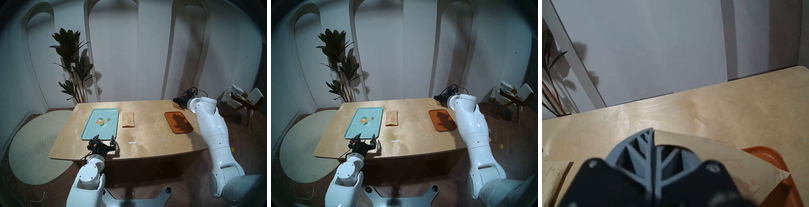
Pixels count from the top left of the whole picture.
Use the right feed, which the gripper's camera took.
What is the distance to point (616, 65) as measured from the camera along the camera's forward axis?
1.557m

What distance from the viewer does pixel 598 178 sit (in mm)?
70

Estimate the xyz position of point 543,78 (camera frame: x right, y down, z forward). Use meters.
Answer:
(-1.183, -0.200, 1.319)

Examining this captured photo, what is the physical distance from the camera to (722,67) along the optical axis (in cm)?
148.5

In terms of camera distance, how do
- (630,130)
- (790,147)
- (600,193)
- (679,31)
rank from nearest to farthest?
(600,193)
(790,147)
(630,130)
(679,31)

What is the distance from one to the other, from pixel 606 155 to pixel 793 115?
0.408 metres

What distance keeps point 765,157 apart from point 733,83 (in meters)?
0.223

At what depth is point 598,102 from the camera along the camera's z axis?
5.599ft

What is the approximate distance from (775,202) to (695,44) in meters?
1.258

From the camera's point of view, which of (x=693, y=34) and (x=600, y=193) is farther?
(x=693, y=34)

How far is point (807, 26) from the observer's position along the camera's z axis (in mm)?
1361

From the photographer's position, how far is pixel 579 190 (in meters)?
0.062

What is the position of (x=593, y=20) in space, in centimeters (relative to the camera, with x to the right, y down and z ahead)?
(-68.7, -70.1, 127.5)

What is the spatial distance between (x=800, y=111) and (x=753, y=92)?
0.112 metres

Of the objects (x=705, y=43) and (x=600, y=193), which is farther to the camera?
(x=705, y=43)

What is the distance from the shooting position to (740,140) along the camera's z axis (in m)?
0.338

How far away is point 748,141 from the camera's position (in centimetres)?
33.3

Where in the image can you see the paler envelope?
(721,157)
